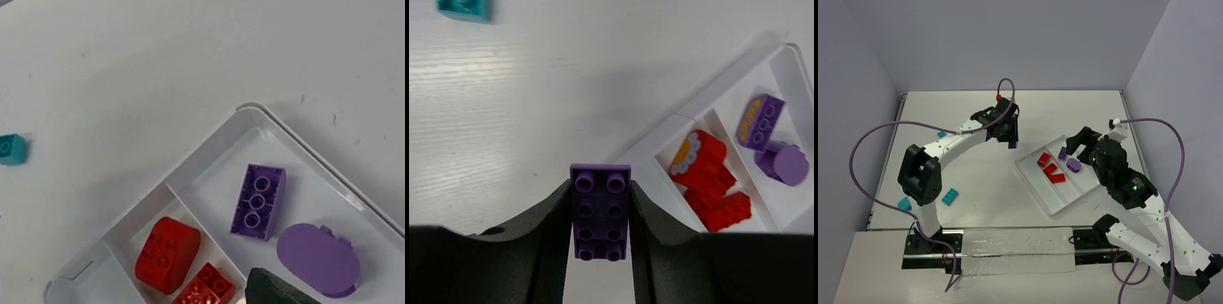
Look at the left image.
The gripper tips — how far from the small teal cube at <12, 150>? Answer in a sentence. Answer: Measured at the fingertips, my distance to the small teal cube at <12, 150> is 43.0 centimetres.
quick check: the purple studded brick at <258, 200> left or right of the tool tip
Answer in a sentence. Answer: The side of the gripper that the purple studded brick at <258, 200> is on is the right.
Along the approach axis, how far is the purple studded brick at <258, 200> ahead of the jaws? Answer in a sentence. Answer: The forward distance from the fingertips along the approach axis to the purple studded brick at <258, 200> is 18.4 centimetres.
